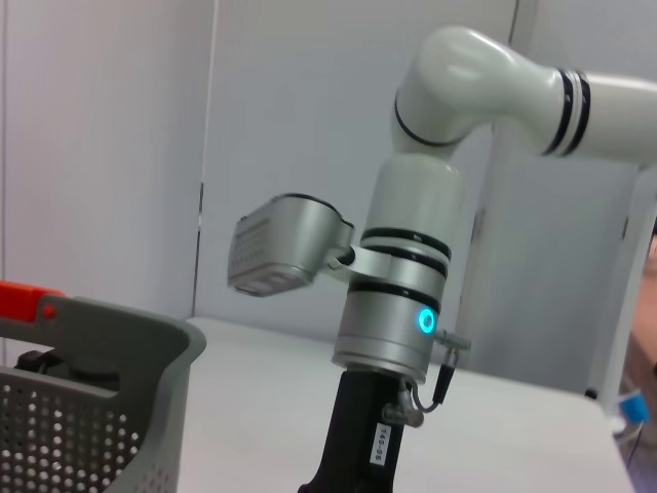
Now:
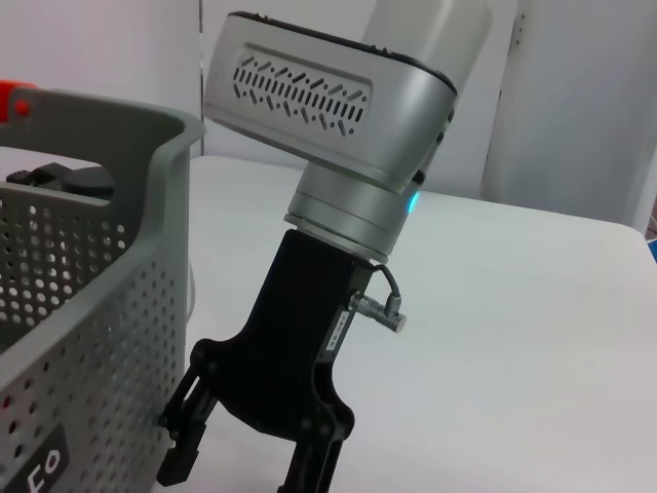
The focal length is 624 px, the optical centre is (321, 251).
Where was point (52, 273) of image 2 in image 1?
[57, 454]
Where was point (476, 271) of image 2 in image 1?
[446, 446]
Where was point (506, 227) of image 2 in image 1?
[475, 399]
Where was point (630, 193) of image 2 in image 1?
[591, 366]
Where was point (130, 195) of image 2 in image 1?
[135, 389]
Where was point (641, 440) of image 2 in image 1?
out of view
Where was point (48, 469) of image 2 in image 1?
out of view
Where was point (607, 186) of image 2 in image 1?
[569, 358]
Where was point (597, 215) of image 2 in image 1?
[562, 385]
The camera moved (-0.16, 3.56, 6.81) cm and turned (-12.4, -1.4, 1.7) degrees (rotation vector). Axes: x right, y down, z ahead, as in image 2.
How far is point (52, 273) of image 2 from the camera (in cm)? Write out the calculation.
Match in image 1: (57, 454)
Lens distortion: small
Without the rotation = (57, 454) rotated by (12.4, 1.4, -1.7) degrees = (90, 318)
Shift in y = 318 - 273 = 45 px
Pixels from centre = 318 - 251 = 67 px
Depth = (focal length · move down - pixels from centre · move ahead) / shift = (624 · 3.56 - 67 · 6.81) / 45 = (2221.44 - 456.27) / 45 = 1765.17 / 45 = 39.2 cm
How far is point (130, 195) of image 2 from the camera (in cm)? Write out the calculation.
Match in image 1: (135, 389)
Lens distortion: small
Without the rotation = (135, 389) rotated by (12.4, 1.4, -1.7) degrees = (158, 256)
Shift in y = 256 - 195 = 61 px
Pixels from centre = 256 - 251 = 5 px
Depth = (focal length · move down - pixels from centre · move ahead) / shift = (624 · 3.56 - 5 · 6.81) / 61 = (2221.44 - 34.05) / 61 = 2187.39 / 61 = 35.9 cm
